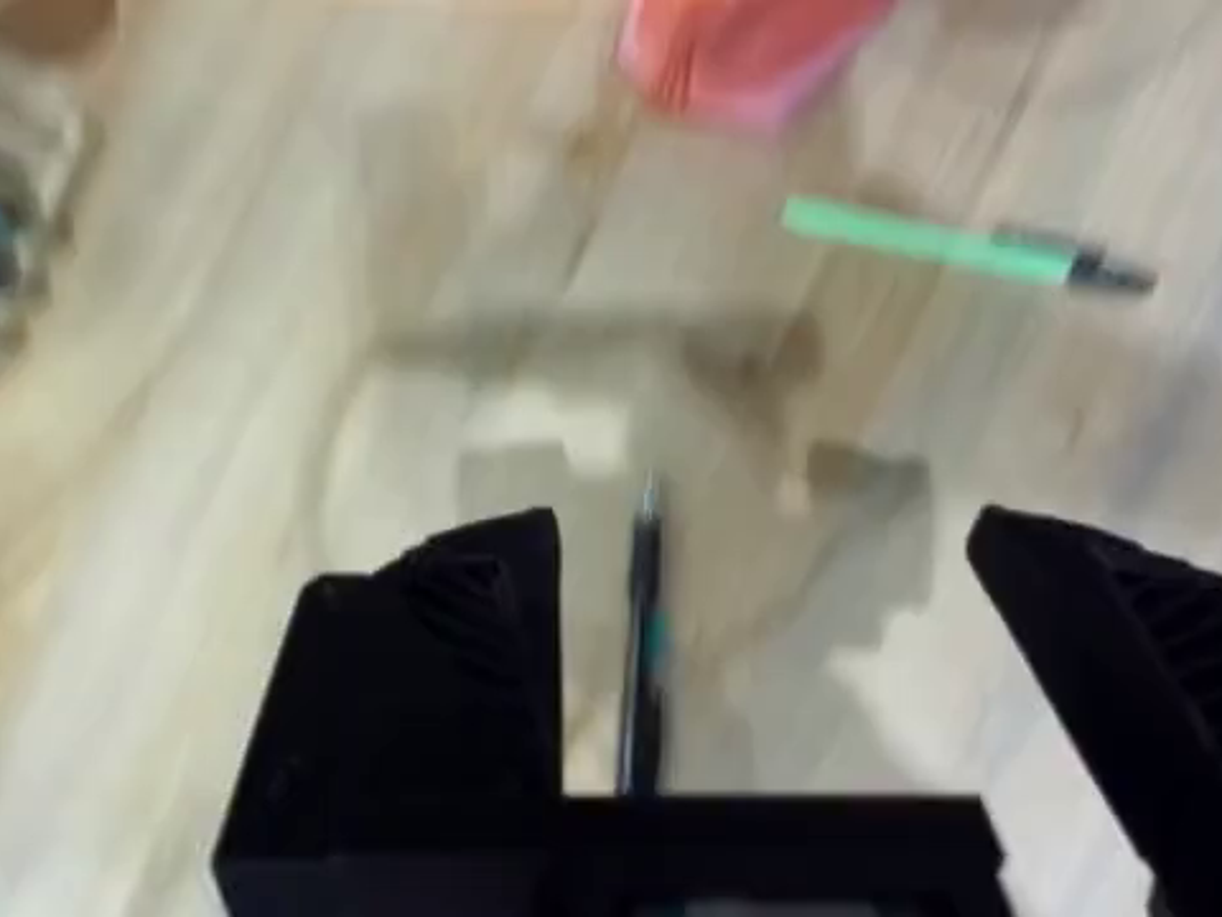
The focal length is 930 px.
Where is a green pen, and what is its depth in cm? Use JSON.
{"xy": [1039, 258], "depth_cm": 36.4}
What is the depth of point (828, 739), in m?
0.375
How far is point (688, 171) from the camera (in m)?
0.380
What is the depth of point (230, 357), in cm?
39.0
